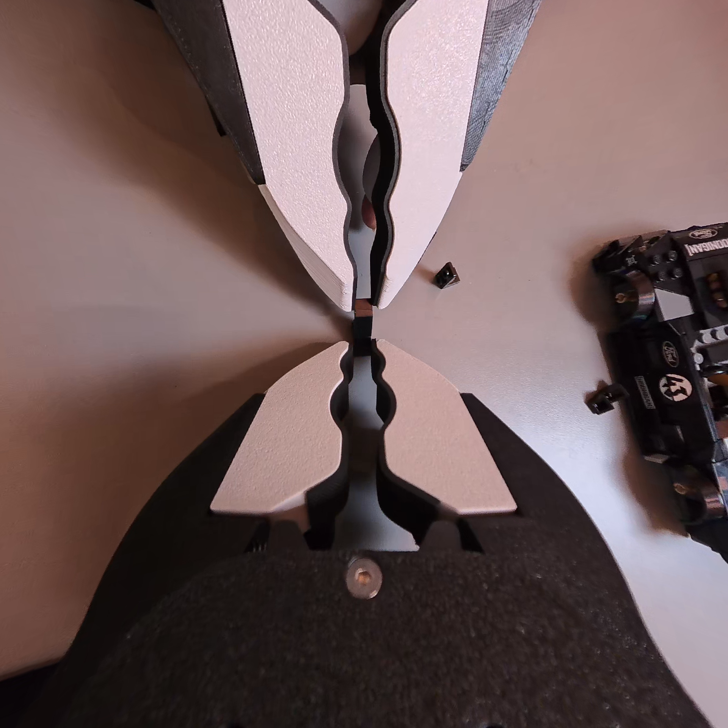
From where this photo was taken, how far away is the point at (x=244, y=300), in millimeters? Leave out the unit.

145

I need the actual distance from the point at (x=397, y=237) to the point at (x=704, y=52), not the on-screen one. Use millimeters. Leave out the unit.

270

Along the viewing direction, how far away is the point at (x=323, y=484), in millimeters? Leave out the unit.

68

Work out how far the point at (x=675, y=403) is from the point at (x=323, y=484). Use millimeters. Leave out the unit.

173

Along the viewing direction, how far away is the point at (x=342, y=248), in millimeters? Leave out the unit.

105

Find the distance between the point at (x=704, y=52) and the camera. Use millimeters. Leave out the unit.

194

